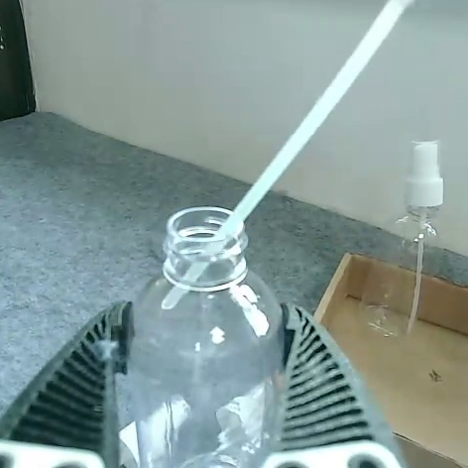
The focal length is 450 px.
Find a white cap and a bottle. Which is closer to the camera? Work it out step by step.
White cap: pixel (423, 180), depth ~ 28.3 cm
Bottle: pixel (205, 354), depth ~ 10.7 cm
Comparison: 10.7 < 28.3
Answer: bottle
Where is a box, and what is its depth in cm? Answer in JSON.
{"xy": [448, 420], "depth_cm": 27.8}
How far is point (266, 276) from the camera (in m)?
0.40
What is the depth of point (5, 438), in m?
0.07
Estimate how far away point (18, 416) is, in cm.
8.0
